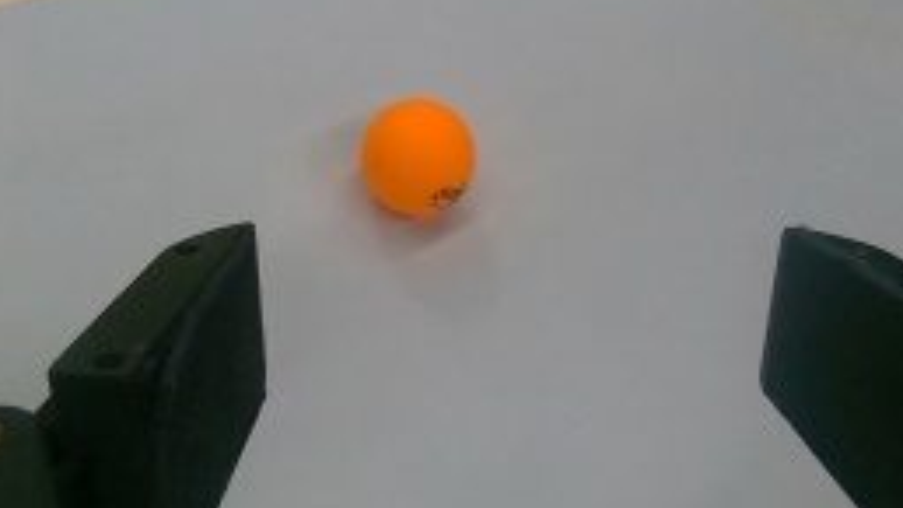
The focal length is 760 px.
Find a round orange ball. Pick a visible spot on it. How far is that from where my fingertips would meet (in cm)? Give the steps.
Where the fingertips would meet: pixel (505, 280), depth ≈ 11.2 cm
Round orange ball: pixel (421, 159), depth ≈ 25.2 cm
Forward = object depth - fingertip depth = 25.2 - 11.2 = 14.0 cm
Right of the fingertips ≈ -1.5 cm
Down from the fingertips ≈ -3.8 cm
Distance = √(forward² + right² + down²) = √(14.0² + (-1.5)² + (-3.8)²) = 14.6 cm
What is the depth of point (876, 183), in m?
0.34
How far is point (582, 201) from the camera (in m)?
0.30
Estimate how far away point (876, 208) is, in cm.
33.7
